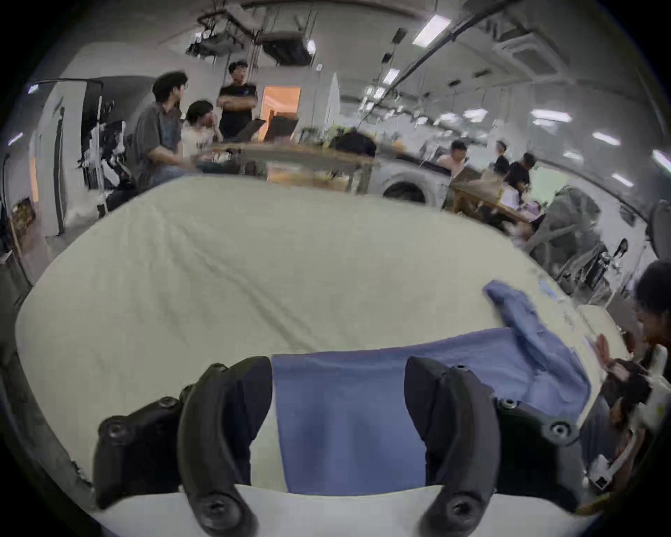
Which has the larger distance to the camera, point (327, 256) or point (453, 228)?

Point (453, 228).

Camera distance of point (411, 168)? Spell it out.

One thousand one hundred fifty-two millimetres.

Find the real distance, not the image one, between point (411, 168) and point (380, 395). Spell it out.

One thousand three hundred thirty-four millimetres.

